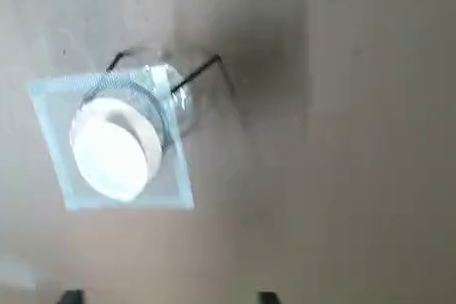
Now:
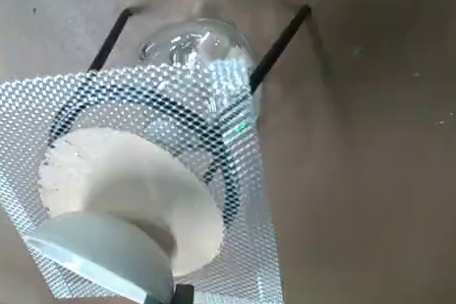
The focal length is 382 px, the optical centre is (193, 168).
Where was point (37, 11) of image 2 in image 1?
[66, 52]
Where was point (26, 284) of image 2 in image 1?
[25, 263]
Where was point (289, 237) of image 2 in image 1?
[220, 204]
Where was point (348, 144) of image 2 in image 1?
[249, 135]
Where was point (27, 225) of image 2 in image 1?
[61, 159]
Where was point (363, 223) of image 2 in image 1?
[265, 191]
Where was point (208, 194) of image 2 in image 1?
[156, 131]
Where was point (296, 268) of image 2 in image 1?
[227, 229]
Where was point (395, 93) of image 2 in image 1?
[269, 103]
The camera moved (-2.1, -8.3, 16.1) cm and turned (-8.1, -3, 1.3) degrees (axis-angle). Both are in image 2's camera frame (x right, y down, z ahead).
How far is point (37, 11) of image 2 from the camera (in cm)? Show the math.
Match in image 1: (66, 52)
Lens distortion: small
Corrected for the turn = (66, 52) rotated by (8.1, 3, -1.3) degrees = (78, -5)
Parallax in x = 78 − 37 = 41 px
Pixels from centre = 78 − 193 = -115 px
Depth = (focal length × move right − pixels from centre × move ahead) / parallax = (382 × (-2.1) − (-115) × 16.1) / 41 = (-802.2 − (-1851.5)) / 41 = 1049.3 / 41 = 25.6 cm
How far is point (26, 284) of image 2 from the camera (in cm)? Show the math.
Match in image 1: (25, 263)
Lens distortion: small
Corrected for the turn = (25, 263) rotated by (8.1, 3, -1.3) degrees = (54, 209)
Parallax in y = 209 − 284 = -75 px
Pixels from centre = 209 − 168 = 41 px
Depth = (focal length × move down − pixels from centre × move ahead) / parallax = (382 × (-8.3) − 41 × 16.1) / (-75) = (-3170.6 − 660.1) / (-75) = -3830.7 / (-75) = 51.1 cm
